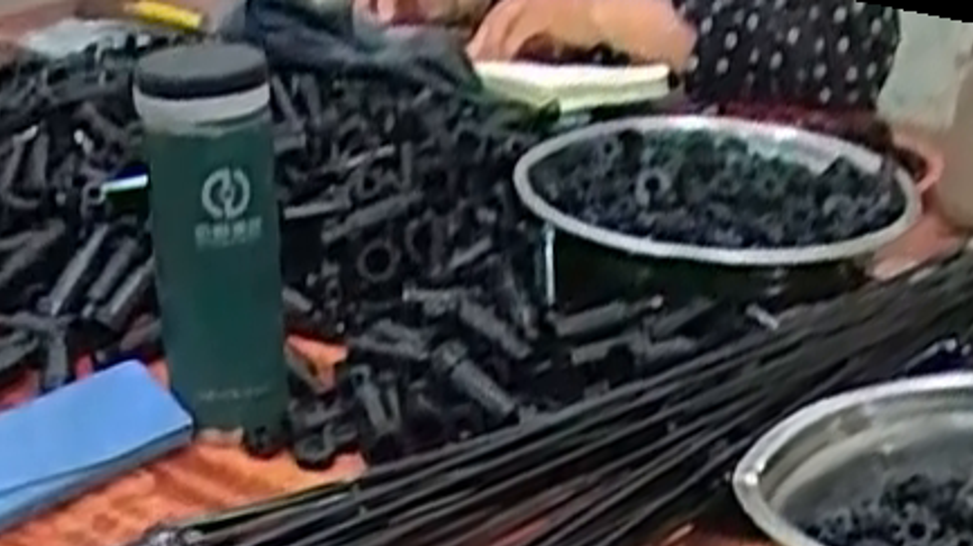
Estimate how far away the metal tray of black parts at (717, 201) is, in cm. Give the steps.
Endpoints: (513, 168), (920, 214)
True size: about 23.4 cm
Apparent size = sqrt((920 - 513)^2 + (214 - 168)^2) = 410 px
Focal length: about 1430 px
Distance from the camera = focal length * true size / apparent size = 1430 * 23.4 / 410 = 81.6 cm
